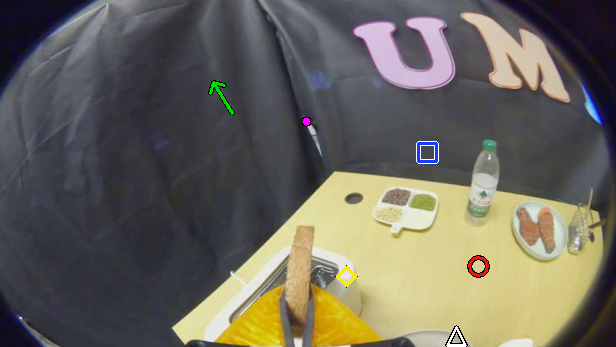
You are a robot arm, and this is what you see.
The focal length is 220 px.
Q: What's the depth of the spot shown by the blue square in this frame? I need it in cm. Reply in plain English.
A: Around 63.0 cm.
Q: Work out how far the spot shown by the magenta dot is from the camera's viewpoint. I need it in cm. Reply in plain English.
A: It's roughly 79.3 cm from the lens.
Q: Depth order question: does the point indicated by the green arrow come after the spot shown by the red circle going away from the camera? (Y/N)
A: Y
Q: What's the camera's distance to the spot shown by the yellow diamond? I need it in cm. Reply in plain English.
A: I'd say 20.8 cm.
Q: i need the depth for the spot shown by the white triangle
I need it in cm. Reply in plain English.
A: It's roughly 16.7 cm from the lens.
